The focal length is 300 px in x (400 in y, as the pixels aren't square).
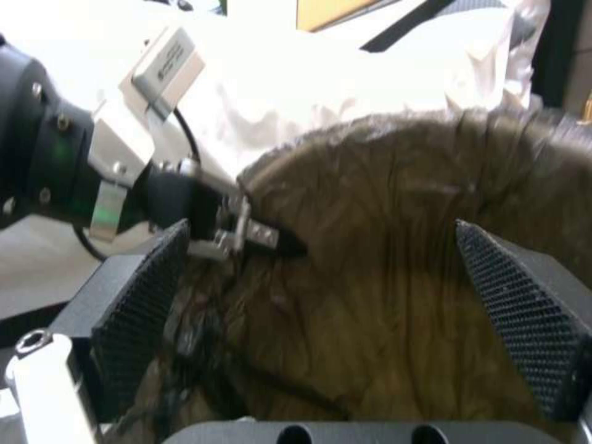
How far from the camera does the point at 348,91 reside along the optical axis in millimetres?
460

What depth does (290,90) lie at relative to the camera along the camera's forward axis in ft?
1.358

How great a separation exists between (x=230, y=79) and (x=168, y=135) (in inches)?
3.66

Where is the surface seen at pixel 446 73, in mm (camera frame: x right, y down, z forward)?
(276, -198, 542)

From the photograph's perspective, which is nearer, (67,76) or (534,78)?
(67,76)

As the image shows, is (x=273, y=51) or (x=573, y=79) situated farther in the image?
(x=573, y=79)

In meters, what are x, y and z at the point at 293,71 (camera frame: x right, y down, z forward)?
(-0.002, -0.153, 0.416)

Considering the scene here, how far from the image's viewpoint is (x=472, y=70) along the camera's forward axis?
546mm

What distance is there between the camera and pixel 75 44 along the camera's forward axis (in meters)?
0.313

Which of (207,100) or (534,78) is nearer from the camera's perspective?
(207,100)

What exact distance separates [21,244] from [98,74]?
0.160 metres

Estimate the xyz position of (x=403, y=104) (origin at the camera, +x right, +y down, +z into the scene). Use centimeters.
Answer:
(18.5, -14.6, 51.2)

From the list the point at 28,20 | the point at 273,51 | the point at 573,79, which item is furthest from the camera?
the point at 573,79

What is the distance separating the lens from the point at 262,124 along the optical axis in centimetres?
39.9

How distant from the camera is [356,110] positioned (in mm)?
467

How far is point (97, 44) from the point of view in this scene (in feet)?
1.056

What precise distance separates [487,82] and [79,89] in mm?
638

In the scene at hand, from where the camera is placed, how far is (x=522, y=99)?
72.8 cm

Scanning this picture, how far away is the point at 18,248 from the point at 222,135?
0.237 metres

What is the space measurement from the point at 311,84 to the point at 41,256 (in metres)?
0.367

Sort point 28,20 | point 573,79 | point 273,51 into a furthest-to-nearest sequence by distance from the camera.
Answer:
1. point 573,79
2. point 273,51
3. point 28,20

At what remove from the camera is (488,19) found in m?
0.559
